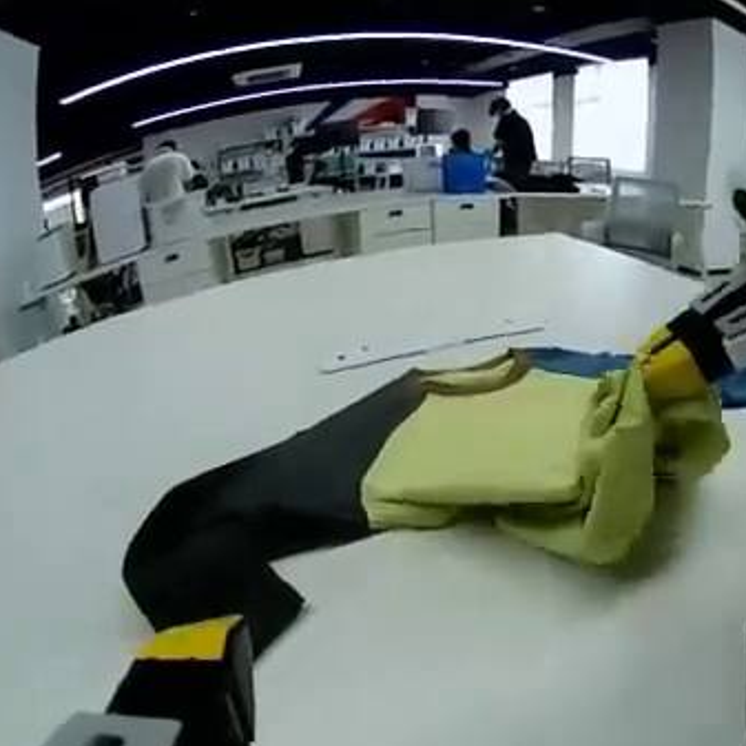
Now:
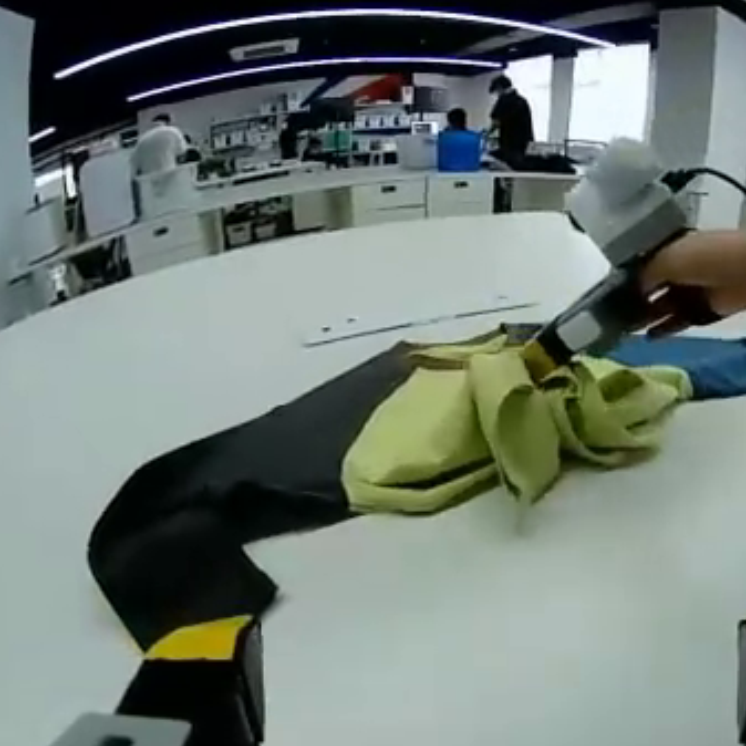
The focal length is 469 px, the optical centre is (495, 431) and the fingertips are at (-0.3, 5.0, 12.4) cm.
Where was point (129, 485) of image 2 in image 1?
[160, 507]
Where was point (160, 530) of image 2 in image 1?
[191, 548]
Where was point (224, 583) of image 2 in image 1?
[252, 596]
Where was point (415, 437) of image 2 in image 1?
[430, 458]
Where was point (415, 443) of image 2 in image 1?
[430, 465]
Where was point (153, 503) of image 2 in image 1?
[184, 523]
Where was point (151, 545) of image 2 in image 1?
[183, 563]
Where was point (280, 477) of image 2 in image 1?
[302, 498]
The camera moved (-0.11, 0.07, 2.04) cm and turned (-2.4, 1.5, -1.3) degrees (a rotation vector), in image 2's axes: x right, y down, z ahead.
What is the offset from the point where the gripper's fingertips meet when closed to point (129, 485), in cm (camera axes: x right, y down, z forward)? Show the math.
Same point in image 1: (160, 507)
Lens distortion: too large to triangulate
Depth ≈ 23.6 cm
Right of the camera ≈ -24.0 cm
Down from the camera ≈ 3.6 cm
Offset = (right, down, depth) - fingertips = (-24.0, 3.6, 23.6) - (-0.3, 5.0, 12.4) = (-23.7, -1.4, 11.2) cm
Between the fingers? no
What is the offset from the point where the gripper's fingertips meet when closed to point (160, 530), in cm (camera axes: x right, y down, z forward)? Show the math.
Same point in image 1: (191, 548)
Lens distortion: too large to triangulate
Depth ≈ 22.2 cm
Right of the camera ≈ -19.9 cm
Down from the camera ≈ 5.9 cm
Offset = (right, down, depth) - fingertips = (-19.9, 5.9, 22.2) - (-0.3, 5.0, 12.4) = (-19.6, 0.9, 9.8) cm
Between the fingers? no
